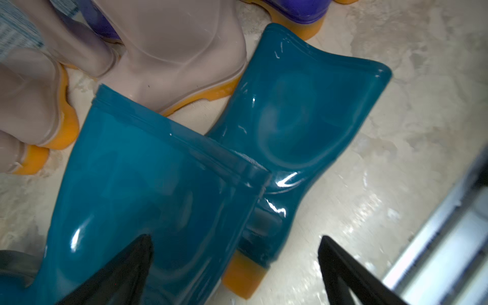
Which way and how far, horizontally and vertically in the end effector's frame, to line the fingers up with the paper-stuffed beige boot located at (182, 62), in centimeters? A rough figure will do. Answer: left by 6 centimetres and up by 8 centimetres
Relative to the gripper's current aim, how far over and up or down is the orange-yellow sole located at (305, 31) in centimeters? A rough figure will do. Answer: right by 10 centimetres and up by 12 centimetres
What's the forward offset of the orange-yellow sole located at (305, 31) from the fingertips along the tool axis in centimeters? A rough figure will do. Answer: 23 centimetres
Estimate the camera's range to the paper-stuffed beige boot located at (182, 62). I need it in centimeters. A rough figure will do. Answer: 20 centimetres
